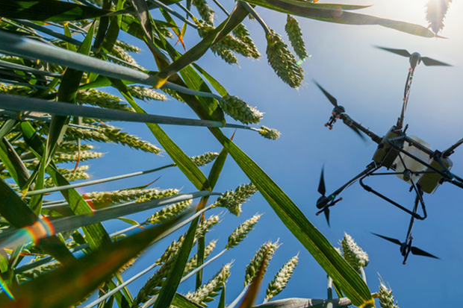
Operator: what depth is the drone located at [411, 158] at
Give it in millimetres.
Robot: 4056 millimetres
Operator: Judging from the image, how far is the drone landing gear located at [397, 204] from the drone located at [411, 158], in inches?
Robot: 26.1 inches
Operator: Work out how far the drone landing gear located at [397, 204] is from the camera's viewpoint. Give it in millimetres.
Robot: 3717 millimetres
